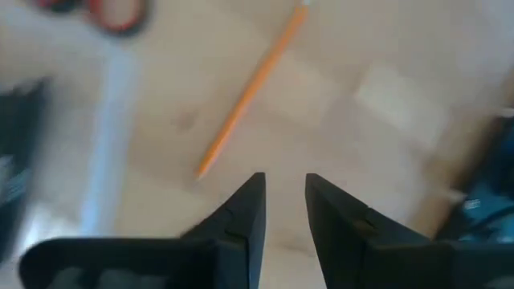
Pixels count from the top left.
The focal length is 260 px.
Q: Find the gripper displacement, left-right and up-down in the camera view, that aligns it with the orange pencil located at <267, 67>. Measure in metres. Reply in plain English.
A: To aim the arm at the orange pencil located at <267, 67>, jog it 0.003 metres left and 0.040 metres up.
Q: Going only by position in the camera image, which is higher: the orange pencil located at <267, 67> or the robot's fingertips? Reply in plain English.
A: The orange pencil located at <267, 67> is higher in the camera image.
